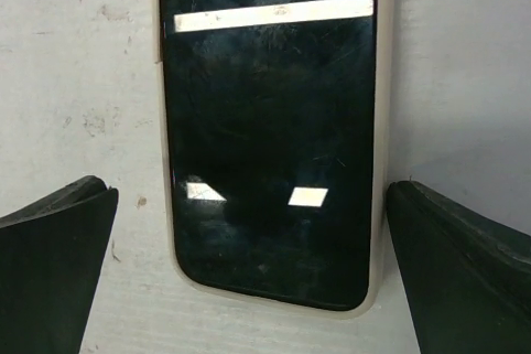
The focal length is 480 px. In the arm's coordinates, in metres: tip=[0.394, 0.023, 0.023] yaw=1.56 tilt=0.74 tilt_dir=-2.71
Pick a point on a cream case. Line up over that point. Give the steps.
Cream case: pixel (383, 85)
Where the gripper would land: (259, 178)
Error right in the image ≈ 0.038 m
Error up in the image ≈ 0.032 m
Image right, in the arm's axes = (cos(yaw), sin(yaw)) = (cos(1.56), sin(1.56)) = (0.011, 1.000)
Image up, in the arm's axes = (-sin(yaw), cos(yaw)) = (-1.000, 0.011)
Move = error right * image right + error up * image up = 0.038 * (0.011, 1.000) + 0.032 * (-1.000, 0.011) = (-0.032, 0.038) m
New position = tip + move = (0.394, 0.023) + (-0.032, 0.038) = (0.362, 0.061) m
Length of the move = sqrt((-0.032)^2 + 0.038^2) = 0.050 m
Lined up to begin with (within 0.02 m)? 0.050 >= 0.02, so no
